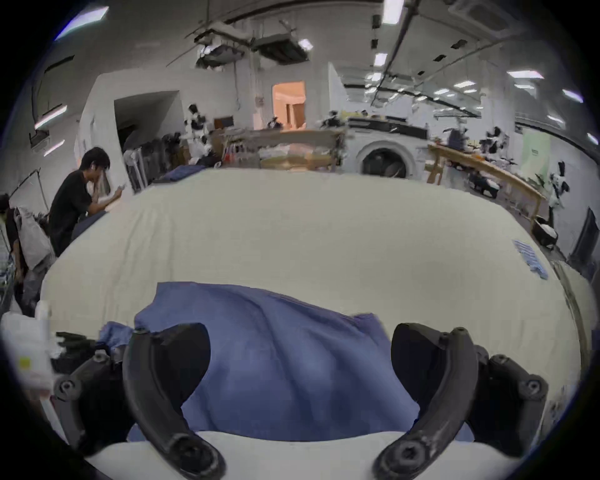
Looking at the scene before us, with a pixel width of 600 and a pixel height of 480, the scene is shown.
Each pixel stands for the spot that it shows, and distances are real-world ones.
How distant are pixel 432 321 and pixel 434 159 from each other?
1355 millimetres

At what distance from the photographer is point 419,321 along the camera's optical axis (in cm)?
19.5

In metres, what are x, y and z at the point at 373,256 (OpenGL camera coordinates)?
(0.135, -0.029, -0.306)

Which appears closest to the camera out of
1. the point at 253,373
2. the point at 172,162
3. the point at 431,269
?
the point at 253,373

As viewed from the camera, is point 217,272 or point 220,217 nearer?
point 217,272

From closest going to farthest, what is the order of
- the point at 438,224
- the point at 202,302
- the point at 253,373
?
the point at 253,373, the point at 202,302, the point at 438,224

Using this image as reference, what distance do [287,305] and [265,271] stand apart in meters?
0.082

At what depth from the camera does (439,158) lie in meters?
0.961

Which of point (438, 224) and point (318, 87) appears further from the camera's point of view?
point (318, 87)

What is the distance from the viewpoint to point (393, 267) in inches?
11.06

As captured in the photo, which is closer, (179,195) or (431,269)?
(431,269)

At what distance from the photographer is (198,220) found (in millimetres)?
431

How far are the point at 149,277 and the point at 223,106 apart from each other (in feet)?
20.507

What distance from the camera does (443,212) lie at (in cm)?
44.1

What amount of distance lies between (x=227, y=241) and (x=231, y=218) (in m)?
0.102

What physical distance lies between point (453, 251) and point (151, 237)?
29.30 inches

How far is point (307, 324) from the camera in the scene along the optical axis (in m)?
0.204

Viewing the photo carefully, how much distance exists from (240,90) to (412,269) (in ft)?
22.036

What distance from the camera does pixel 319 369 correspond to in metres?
0.159

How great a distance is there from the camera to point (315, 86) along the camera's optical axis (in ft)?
14.163

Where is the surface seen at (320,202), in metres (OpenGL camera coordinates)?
(0.058, 0.106, -0.489)

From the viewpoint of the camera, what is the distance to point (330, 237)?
35.5 centimetres

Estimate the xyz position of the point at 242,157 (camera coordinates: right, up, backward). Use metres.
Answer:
(-1.462, 2.132, -4.098)
